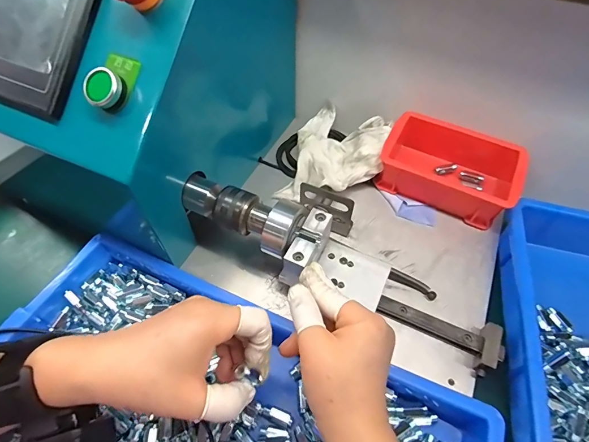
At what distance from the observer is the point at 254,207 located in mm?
321

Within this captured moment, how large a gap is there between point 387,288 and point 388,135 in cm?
18.3

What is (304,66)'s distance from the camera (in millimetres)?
473

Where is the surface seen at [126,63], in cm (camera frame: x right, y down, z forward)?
(-12.9, -12.1, 26.6)

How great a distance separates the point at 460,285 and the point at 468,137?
0.19 m

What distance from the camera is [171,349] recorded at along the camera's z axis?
0.22 m

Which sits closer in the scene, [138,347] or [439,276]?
[138,347]

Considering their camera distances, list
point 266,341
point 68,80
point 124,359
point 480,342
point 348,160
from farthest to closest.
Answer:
point 348,160, point 480,342, point 68,80, point 266,341, point 124,359

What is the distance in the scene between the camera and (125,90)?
0.26m

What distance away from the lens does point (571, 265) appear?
16.20 inches

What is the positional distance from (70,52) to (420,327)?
38.4 centimetres

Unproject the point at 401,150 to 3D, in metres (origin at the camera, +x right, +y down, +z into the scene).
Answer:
(0.144, -0.095, 0.473)

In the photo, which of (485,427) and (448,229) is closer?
(485,427)

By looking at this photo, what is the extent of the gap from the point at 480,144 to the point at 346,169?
0.17m

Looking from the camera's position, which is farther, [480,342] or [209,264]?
[209,264]

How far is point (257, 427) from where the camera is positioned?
12.00 inches

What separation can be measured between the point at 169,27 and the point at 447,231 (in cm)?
34.5

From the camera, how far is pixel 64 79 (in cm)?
27.8

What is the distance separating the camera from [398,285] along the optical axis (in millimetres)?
366

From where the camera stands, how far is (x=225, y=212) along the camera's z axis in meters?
0.32

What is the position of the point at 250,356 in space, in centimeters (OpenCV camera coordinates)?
(-3.1, 9.8, 25.0)

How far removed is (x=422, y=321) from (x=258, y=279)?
0.548 ft

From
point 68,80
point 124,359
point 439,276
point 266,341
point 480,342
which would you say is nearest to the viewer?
point 124,359
